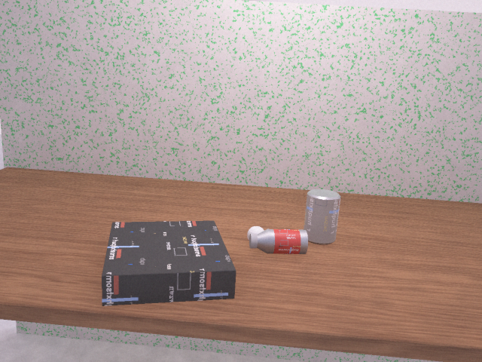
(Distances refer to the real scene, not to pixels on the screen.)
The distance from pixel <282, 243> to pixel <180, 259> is 23.8 cm.
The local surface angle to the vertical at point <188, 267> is 90 deg.
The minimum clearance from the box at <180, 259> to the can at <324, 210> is 21.0 cm.
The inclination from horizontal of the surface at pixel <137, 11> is 90 deg.
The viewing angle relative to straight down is 76 deg.
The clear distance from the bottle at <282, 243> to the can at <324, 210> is 4.1 cm.
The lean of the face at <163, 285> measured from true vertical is 0 deg.
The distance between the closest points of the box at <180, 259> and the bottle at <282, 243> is 6.6 cm.
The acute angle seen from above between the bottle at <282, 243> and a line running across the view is 5 deg.
